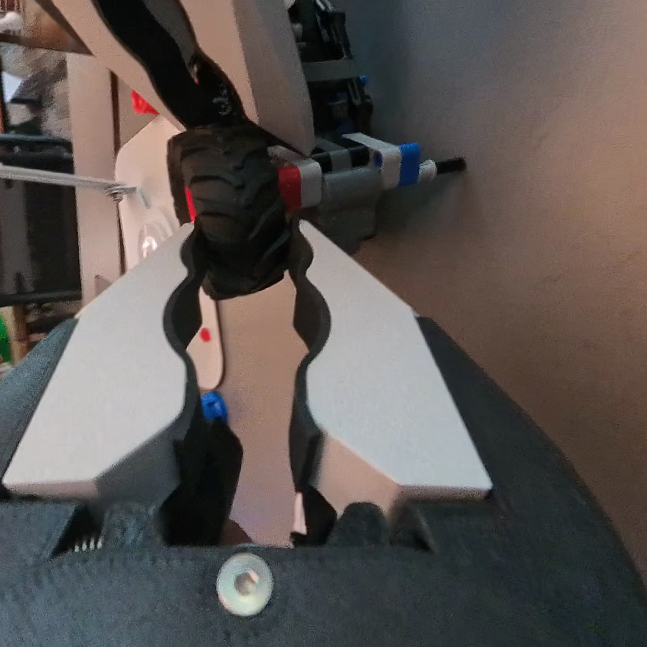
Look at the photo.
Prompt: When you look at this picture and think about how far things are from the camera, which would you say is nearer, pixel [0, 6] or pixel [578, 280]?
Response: pixel [578, 280]

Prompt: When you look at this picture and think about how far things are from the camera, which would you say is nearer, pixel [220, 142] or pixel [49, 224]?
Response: pixel [220, 142]

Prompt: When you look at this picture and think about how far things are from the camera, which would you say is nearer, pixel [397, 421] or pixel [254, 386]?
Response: pixel [397, 421]

